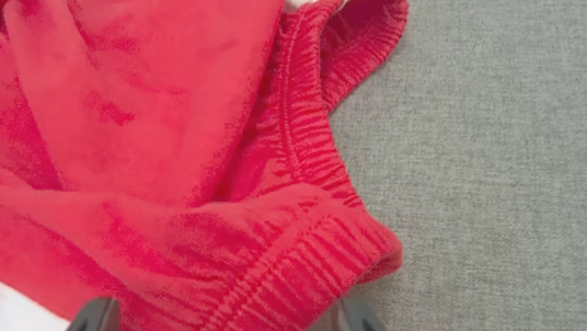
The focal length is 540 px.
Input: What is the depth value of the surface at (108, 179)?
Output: ~6.3 in.
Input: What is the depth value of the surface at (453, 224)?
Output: ~6.2 in.
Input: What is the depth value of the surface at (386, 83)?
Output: ~7.9 in.
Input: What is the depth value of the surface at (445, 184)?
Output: ~6.6 in.
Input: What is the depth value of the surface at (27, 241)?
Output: ~4.9 in.
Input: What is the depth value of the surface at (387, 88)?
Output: ~7.8 in.
